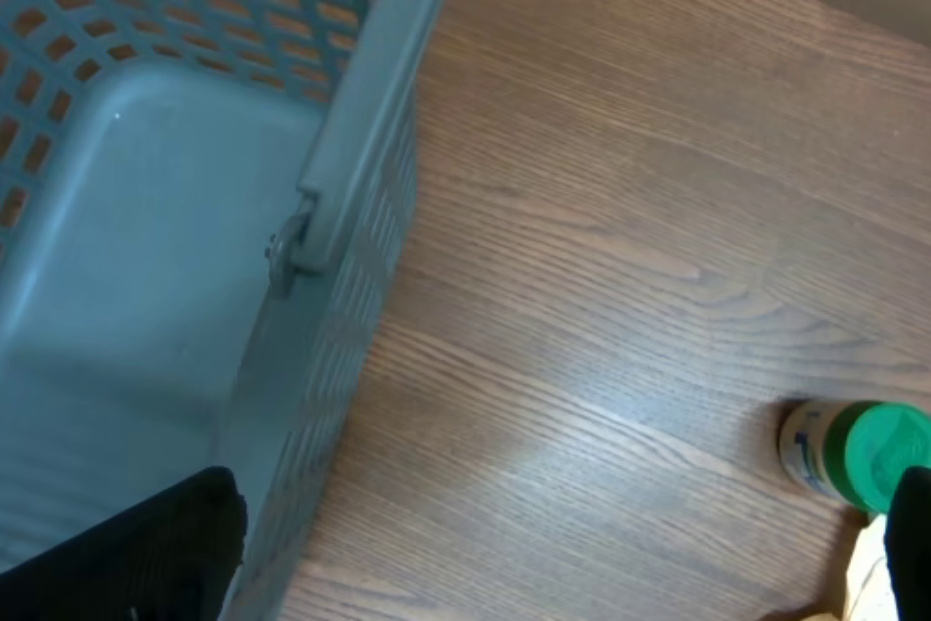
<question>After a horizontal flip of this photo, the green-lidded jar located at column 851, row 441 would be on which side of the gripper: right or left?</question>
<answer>left</answer>
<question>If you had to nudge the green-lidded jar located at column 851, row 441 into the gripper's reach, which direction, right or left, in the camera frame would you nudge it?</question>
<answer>left</answer>
